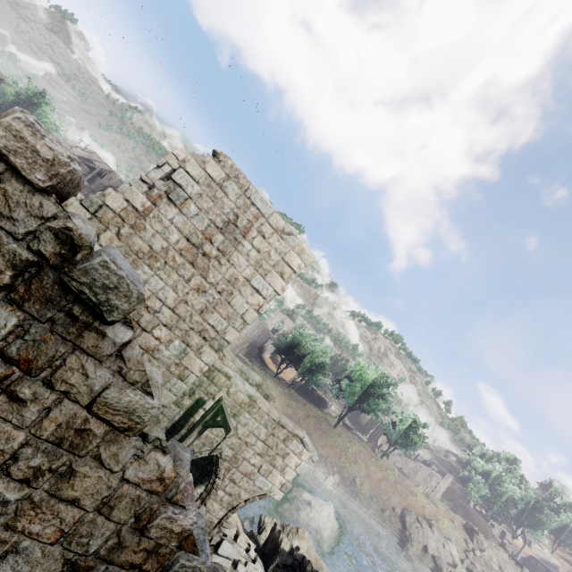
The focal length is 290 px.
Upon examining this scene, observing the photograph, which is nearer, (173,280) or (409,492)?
(173,280)

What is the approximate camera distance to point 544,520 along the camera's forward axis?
67062 mm

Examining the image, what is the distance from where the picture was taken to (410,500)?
4162 centimetres

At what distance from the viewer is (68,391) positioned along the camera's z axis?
120 inches

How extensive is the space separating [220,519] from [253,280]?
8671 millimetres

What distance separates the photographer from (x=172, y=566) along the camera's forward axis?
3.93m

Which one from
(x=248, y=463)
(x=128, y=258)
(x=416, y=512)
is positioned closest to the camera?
(x=128, y=258)

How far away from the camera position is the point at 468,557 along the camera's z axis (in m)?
37.7

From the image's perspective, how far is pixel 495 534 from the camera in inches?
2530

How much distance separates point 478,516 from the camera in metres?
54.8

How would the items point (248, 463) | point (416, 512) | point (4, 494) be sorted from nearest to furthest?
1. point (4, 494)
2. point (248, 463)
3. point (416, 512)

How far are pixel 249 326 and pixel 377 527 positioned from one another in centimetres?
2881

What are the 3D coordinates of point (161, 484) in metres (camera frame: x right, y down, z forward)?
(-1.62, 2.58, 3.71)

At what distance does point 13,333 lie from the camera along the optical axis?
2770mm

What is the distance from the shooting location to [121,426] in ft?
10.8

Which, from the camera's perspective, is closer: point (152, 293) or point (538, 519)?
point (152, 293)

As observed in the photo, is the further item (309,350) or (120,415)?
(309,350)

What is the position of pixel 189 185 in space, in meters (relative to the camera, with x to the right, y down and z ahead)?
(-2.60, -2.72, 7.75)

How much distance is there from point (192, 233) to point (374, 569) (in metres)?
36.6

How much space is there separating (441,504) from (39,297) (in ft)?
202

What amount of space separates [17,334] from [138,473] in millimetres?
2157

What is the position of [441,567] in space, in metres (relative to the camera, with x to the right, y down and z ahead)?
(18.84, 34.15, 34.75)

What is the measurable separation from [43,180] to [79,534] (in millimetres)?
3985
